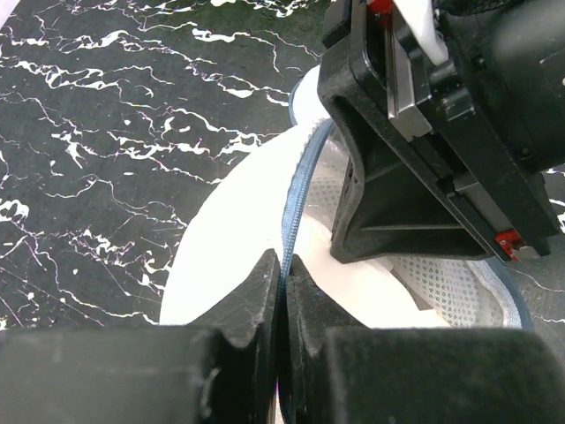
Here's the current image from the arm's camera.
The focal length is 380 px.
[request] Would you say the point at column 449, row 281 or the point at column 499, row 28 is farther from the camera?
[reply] the point at column 449, row 281
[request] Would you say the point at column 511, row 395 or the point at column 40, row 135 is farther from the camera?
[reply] the point at column 40, row 135
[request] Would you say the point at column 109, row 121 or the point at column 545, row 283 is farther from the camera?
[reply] the point at column 109, row 121
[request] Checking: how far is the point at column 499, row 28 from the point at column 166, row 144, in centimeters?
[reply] 31.9 cm
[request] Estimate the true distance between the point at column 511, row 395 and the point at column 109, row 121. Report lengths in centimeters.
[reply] 42.8 cm
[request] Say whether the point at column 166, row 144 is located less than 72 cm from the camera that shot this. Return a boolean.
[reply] true
